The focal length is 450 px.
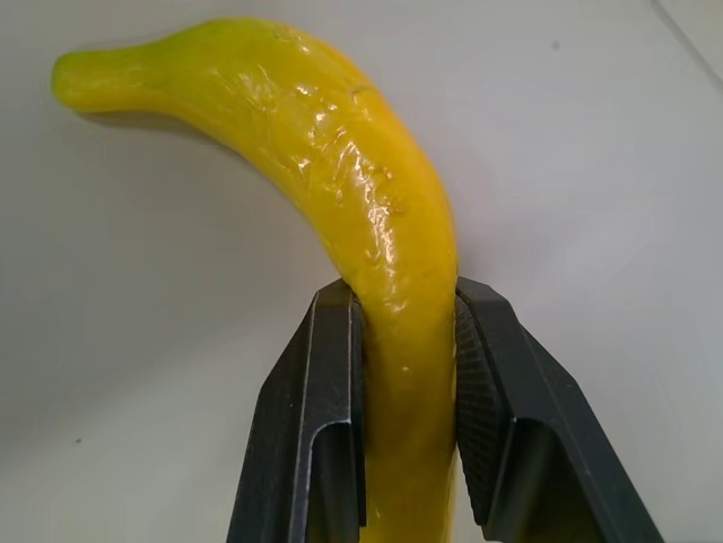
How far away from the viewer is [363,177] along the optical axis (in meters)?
0.081

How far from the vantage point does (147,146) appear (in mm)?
109

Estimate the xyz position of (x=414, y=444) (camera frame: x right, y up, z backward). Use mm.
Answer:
(11, -31, -79)

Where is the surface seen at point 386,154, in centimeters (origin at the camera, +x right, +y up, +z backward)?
(0.6, 2.1, -8.2)

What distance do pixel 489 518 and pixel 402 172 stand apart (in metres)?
0.058

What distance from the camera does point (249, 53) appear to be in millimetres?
84

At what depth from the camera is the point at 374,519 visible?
82 millimetres

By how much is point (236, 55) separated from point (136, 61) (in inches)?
0.99

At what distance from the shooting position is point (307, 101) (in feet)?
0.272

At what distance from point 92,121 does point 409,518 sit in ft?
0.374

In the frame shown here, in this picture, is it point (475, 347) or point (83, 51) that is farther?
point (83, 51)

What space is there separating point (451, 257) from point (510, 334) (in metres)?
0.020

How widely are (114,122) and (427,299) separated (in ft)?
0.291

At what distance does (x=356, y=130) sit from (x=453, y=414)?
0.179 feet

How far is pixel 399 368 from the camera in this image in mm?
78

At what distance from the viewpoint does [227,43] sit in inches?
3.37

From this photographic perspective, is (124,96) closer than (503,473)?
No

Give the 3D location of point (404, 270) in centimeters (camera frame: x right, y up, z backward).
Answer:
(0.9, 0.0, -7.9)

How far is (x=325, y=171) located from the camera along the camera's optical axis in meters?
0.083

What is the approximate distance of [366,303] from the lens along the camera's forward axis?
81 mm
